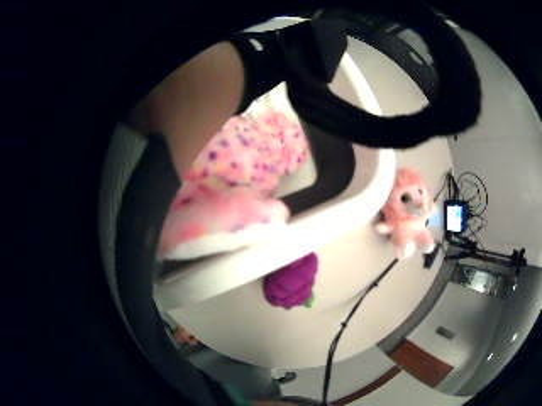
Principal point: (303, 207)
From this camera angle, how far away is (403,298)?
306mm

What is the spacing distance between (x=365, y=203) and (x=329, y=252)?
15.8 cm

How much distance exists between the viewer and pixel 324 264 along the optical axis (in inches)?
8.51

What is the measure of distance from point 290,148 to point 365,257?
24.4cm

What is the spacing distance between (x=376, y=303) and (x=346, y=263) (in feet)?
0.673

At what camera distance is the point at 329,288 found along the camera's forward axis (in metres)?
0.223

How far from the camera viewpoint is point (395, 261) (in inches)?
10.30

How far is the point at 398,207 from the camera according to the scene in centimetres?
18.7

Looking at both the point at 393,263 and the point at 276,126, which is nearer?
the point at 276,126

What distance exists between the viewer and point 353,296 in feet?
0.788

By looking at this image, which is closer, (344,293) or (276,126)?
(276,126)

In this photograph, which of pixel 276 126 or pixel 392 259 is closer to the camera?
pixel 276 126

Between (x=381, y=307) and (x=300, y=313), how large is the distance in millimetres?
261

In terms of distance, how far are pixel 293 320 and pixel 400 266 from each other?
304 millimetres

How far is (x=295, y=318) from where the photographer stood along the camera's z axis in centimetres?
20.8

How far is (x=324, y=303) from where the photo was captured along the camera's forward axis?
0.224m

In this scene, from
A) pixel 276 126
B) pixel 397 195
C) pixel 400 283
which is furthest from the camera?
pixel 400 283

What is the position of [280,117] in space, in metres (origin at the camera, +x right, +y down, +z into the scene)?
(-0.025, -0.101, 0.123)

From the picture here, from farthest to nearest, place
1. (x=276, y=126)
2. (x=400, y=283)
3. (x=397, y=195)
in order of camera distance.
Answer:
(x=400, y=283), (x=397, y=195), (x=276, y=126)

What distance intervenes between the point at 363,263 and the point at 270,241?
245 millimetres

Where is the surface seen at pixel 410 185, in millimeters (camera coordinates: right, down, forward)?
(202, -42, 192)

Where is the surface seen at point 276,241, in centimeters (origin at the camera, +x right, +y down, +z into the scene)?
(-1.3, 1.7, 6.4)

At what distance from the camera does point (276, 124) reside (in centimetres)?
12.4
